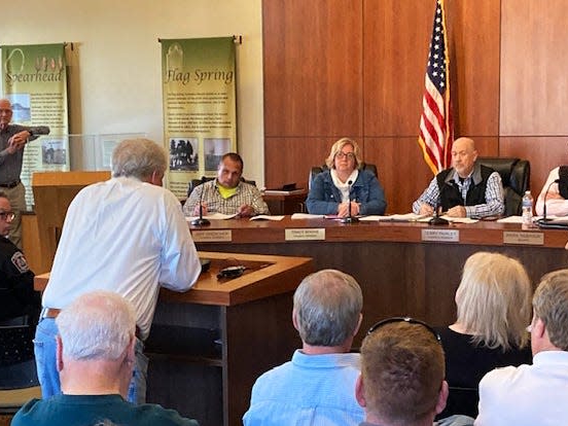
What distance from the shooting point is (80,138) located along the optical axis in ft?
29.1

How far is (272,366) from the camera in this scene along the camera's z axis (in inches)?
142

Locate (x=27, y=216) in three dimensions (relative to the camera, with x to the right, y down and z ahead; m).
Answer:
(-2.17, 0.03, 7.28)

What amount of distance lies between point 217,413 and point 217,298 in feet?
2.15

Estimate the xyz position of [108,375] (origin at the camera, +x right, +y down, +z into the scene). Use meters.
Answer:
(-0.39, 0.36, 1.89)

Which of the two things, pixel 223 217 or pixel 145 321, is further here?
pixel 223 217

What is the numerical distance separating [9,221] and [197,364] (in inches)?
55.2

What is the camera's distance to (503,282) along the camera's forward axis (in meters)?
2.67

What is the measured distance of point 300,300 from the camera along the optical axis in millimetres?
2344

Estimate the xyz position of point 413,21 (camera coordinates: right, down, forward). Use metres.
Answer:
(1.14, -1.69, 7.55)

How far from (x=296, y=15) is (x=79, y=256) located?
17.4ft

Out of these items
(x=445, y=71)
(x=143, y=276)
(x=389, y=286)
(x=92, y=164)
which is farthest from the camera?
(x=92, y=164)

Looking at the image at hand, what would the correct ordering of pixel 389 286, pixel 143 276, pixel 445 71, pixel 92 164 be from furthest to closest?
1. pixel 92 164
2. pixel 445 71
3. pixel 389 286
4. pixel 143 276

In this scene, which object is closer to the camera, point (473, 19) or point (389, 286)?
point (389, 286)

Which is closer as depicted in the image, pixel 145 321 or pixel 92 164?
pixel 145 321

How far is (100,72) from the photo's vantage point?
9502 millimetres

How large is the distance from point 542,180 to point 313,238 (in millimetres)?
2856

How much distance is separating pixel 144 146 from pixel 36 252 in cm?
432

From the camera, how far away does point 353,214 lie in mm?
5425

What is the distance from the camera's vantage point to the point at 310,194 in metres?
6.00

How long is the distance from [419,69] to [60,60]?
4170mm

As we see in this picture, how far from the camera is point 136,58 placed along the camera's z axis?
30.7ft

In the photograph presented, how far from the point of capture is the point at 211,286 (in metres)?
3.31
